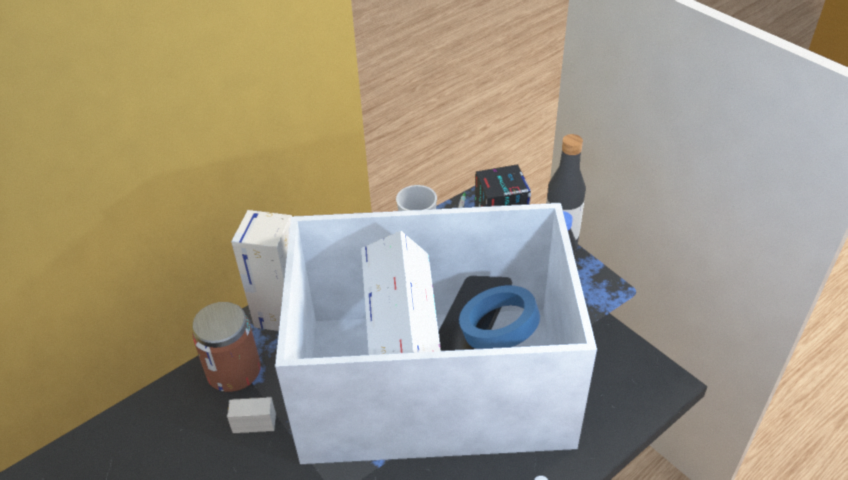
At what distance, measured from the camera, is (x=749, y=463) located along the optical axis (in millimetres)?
1833

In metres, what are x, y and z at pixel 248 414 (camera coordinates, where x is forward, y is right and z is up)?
(1.129, -0.242, -0.241)

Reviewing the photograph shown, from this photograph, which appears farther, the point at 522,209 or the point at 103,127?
the point at 103,127

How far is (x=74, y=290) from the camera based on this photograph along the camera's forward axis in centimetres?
142.6

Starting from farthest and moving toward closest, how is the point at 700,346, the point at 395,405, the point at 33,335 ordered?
the point at 700,346 > the point at 33,335 > the point at 395,405

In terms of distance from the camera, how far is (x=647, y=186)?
147.7 centimetres

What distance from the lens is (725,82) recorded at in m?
1.24

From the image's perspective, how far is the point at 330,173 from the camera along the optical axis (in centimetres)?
169.1

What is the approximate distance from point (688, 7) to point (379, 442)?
0.78 meters

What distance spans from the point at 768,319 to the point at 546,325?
16.36 inches

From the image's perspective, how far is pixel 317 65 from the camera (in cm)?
151.4

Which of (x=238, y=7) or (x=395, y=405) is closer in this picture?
(x=395, y=405)

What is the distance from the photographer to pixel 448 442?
43.22 inches

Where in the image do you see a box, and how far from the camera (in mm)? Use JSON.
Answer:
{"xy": [398, 297], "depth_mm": 1056}

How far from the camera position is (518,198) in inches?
52.20

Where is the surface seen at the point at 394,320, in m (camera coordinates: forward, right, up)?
(1.042, -0.038, -0.102)

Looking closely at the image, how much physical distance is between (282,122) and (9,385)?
67.2cm

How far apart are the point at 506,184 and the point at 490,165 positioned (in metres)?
1.28

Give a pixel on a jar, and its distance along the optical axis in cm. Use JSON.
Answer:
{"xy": [226, 346], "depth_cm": 113.8}
